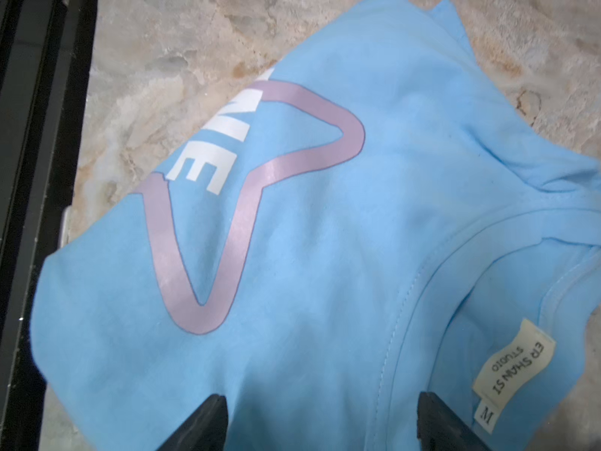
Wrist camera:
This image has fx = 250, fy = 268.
distance from camera to the spot at (373, 262)? Close to 119 mm.
Determine the additional camera distance of the spot at (115, 200) over the spot at (467, 374). Something like 29 mm.
Tell me how far into the scene the spot at (521, 261) sits, measured from the camera. Around 126 mm.
